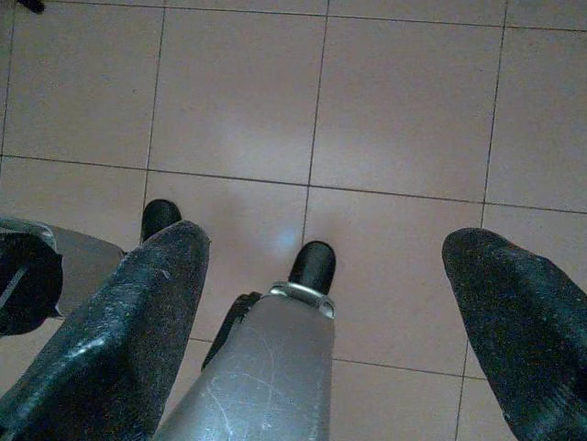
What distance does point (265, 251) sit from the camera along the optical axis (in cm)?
67.2

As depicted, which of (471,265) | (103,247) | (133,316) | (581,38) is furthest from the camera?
(581,38)

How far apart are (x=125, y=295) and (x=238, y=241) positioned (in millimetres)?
617

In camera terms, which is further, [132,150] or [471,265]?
[132,150]

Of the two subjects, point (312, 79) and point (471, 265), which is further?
point (312, 79)

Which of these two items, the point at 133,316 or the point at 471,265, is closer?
the point at 133,316

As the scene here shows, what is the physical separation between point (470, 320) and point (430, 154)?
1.978ft

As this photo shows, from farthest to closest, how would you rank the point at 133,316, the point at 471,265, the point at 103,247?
1. the point at 103,247
2. the point at 471,265
3. the point at 133,316

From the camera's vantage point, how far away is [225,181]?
2.209 feet

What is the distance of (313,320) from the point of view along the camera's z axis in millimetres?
236

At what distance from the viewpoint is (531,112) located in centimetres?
63.0

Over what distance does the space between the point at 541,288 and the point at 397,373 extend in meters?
0.661

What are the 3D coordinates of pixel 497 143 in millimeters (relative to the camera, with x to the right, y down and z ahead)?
(353, -121, 635)

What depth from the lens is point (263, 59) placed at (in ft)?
2.178

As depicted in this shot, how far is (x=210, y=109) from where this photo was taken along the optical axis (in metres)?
0.672

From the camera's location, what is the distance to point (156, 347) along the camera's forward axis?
6.8 cm

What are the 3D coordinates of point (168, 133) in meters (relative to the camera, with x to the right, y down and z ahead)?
(-0.230, -0.147, 0.676)

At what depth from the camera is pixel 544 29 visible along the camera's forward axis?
626 millimetres

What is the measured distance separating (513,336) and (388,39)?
0.671 metres

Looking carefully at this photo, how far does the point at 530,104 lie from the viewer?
2.066 feet

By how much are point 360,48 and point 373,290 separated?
1.408 ft

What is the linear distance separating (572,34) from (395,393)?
27.09 inches

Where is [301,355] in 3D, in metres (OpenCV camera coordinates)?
(0.004, 0.070, 0.181)
